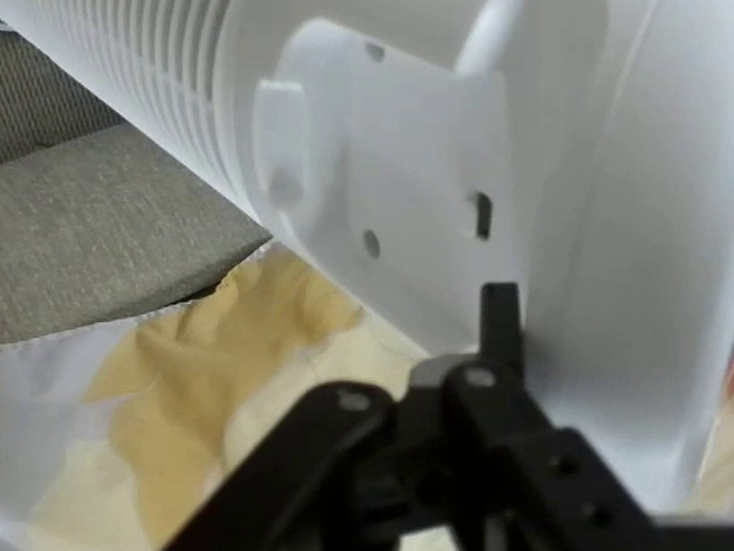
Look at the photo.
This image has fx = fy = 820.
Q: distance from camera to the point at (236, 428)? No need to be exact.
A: About 23 inches
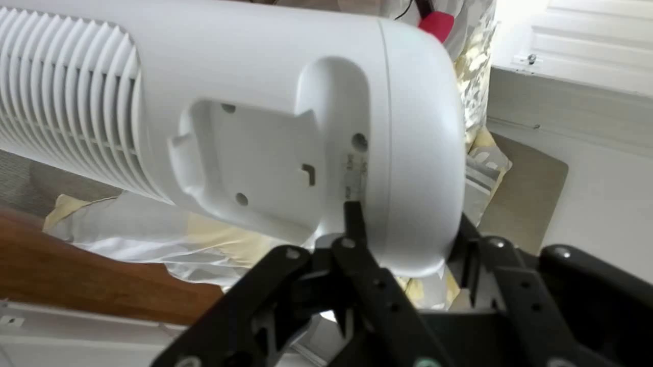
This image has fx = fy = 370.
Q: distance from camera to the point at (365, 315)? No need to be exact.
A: About 3 inches
